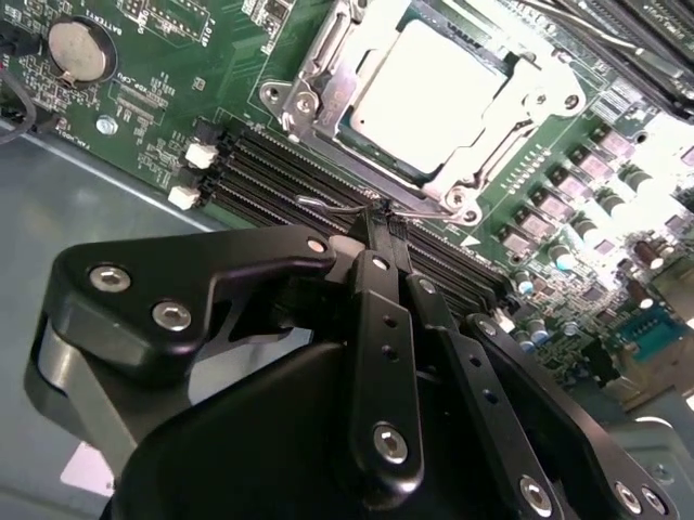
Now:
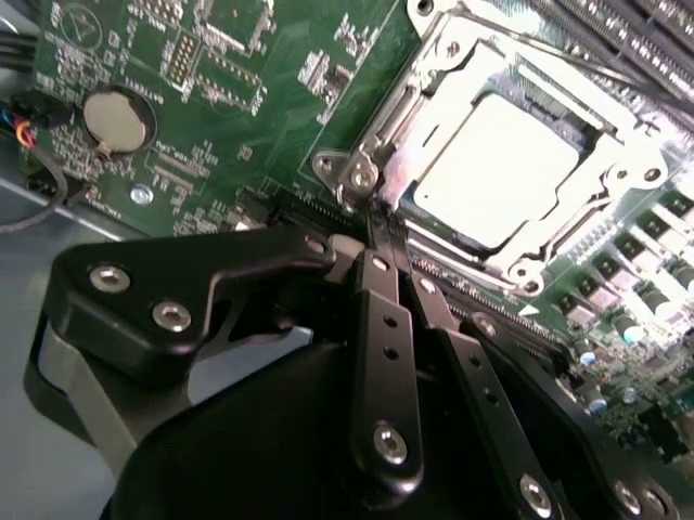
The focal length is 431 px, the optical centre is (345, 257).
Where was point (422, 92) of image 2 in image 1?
[352, 19]
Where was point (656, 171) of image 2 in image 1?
[575, 99]
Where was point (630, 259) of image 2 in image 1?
[557, 186]
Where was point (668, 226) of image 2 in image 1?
[590, 154]
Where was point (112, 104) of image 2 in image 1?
[73, 33]
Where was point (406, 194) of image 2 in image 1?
[344, 119]
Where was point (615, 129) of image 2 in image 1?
[534, 56]
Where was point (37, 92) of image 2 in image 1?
[6, 23]
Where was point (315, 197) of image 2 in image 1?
[264, 127]
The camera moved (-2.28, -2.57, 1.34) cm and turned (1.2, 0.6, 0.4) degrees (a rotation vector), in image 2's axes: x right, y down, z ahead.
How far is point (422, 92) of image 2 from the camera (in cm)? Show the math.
In image 1: (352, 19)
Lens distortion: small
Corrected for the turn = (352, 19) rotated by (-1.2, -0.6, -0.4) degrees = (346, 31)
Disparity in x = 346 - 422 = -76 px
Pixels from centre = 346 - 345 = 1 px
Depth = (focal length * move right - pixels from centre * move ahead) / disparity = (431 * (-2.28) - 1 * 1.34) / (-76) = (-982.68 - 1.34) / (-76) = -984.02 / (-76) = 12.9 cm
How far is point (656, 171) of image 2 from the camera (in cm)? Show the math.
In image 1: (575, 99)
Lens distortion: small
Corrected for the turn = (575, 99) rotated by (-1.2, -0.6, -0.4) degrees = (566, 108)
Disparity in x = 566 - 656 = -90 px
Pixels from centre = 566 - 345 = 221 px
Depth = (focal length * move right - pixels from centre * move ahead) / disparity = (431 * (-2.28) - 221 * 1.34) / (-90) = (-982.68 - 296.14) / (-90) = -1278.82 / (-90) = 14.2 cm
